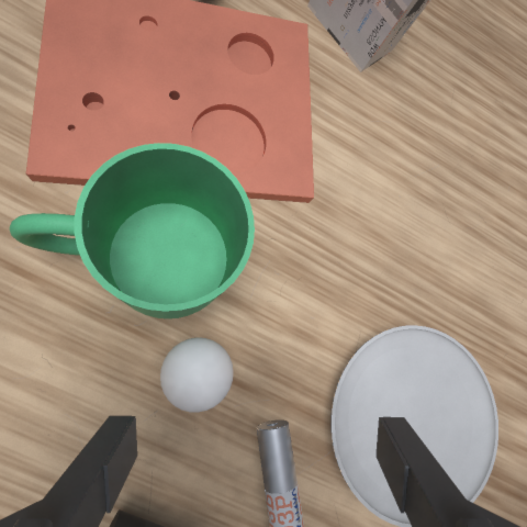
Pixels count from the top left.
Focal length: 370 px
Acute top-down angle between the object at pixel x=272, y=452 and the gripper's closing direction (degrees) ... 81
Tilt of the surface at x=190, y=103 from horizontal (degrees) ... 0
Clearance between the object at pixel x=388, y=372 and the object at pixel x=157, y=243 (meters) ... 0.10
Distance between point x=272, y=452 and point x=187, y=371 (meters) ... 0.08
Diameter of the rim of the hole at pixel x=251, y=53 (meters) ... 0.04
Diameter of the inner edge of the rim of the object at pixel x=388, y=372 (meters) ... 0.13
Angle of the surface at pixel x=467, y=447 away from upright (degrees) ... 87
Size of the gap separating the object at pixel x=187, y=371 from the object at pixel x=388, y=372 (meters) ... 0.07
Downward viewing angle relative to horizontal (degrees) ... 73
